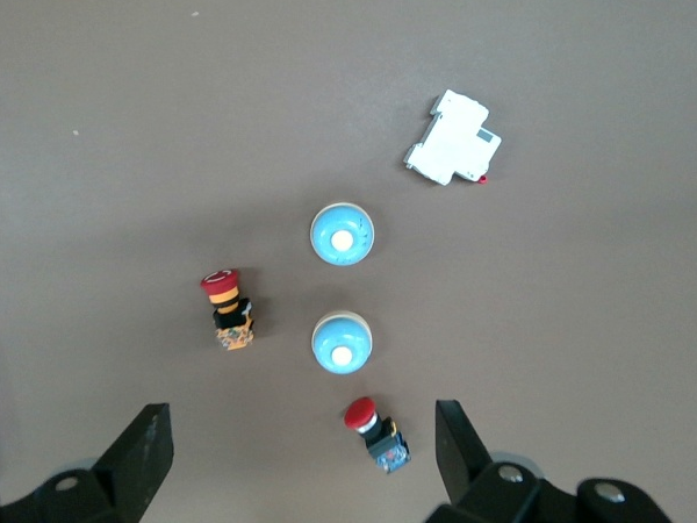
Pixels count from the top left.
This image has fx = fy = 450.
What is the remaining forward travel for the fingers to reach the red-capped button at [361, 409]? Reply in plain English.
Something like 0.299 m.
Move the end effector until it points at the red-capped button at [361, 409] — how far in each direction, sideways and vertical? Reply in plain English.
0.045 m to the right and 0.151 m down should do it.
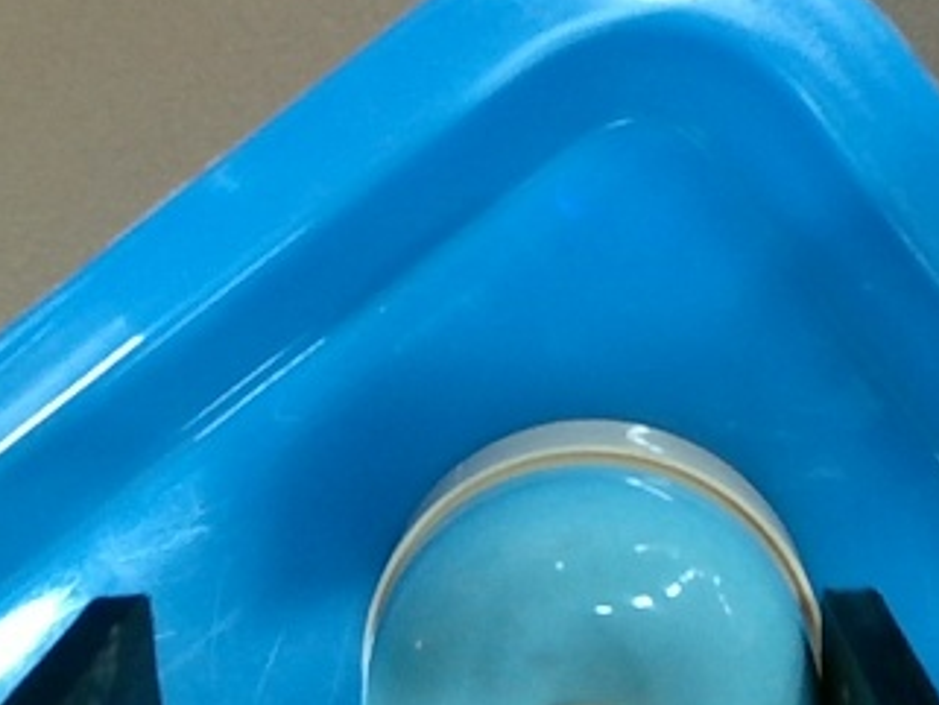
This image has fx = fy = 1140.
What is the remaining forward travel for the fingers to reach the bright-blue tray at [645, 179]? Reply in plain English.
Something like 0.007 m.
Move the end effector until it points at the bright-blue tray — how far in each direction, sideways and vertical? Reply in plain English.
0.023 m to the right and 0.062 m up should do it.
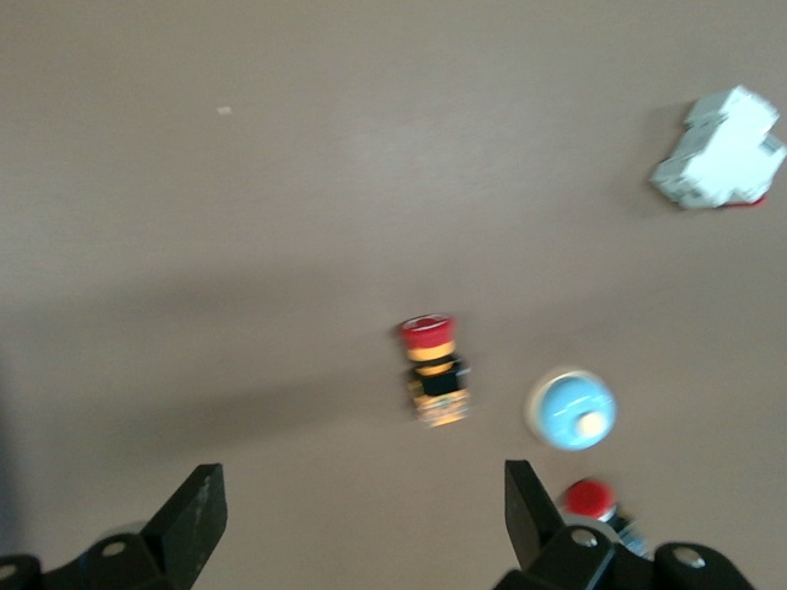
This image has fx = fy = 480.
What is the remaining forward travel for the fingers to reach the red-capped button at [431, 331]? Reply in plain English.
Something like 0.173 m.
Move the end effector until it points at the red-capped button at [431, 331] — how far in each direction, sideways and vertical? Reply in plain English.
0.037 m to the right and 0.016 m up should do it.
